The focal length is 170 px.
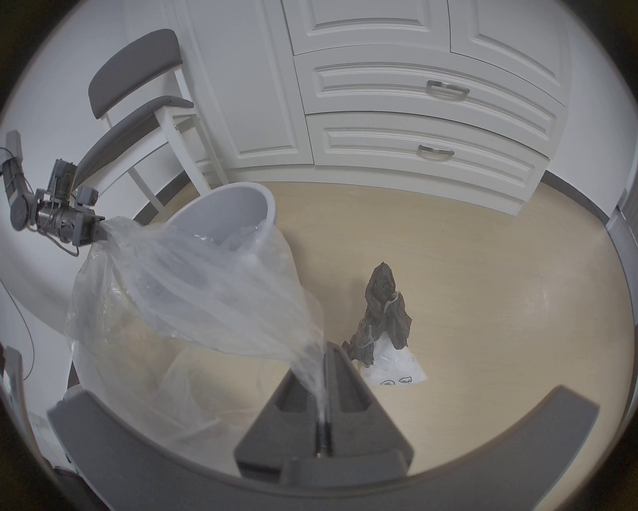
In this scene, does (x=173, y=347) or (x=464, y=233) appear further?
(x=464, y=233)

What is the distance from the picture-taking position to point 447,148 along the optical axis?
375 millimetres

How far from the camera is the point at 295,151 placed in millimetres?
560

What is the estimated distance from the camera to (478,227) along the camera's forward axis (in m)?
0.418

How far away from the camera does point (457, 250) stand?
0.385m

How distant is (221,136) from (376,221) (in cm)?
70.4

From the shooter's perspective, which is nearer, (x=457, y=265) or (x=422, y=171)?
(x=457, y=265)

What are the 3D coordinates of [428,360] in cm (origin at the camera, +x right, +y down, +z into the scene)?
(20.7, 19.5, 26.1)

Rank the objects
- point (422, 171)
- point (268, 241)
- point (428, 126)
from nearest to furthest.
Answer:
point (268, 241), point (428, 126), point (422, 171)

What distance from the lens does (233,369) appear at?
281 millimetres

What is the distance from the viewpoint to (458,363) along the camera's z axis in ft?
0.795

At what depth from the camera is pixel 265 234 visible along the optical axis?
0.156 meters

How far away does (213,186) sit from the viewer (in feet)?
2.673

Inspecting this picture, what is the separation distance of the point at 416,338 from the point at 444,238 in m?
0.292

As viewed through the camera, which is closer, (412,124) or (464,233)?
(412,124)

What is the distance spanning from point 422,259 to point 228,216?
44.2 centimetres

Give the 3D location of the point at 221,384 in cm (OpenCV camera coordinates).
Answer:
(-19.4, 25.3, 26.3)

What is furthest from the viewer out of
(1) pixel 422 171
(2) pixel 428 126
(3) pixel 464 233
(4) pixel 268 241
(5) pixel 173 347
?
(1) pixel 422 171

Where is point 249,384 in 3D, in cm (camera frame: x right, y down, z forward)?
(-13.1, 24.1, 26.4)

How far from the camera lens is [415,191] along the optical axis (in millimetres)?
538

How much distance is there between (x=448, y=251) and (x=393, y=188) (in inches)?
11.81

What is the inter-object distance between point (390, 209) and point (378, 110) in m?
0.291

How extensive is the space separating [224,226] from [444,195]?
670 mm
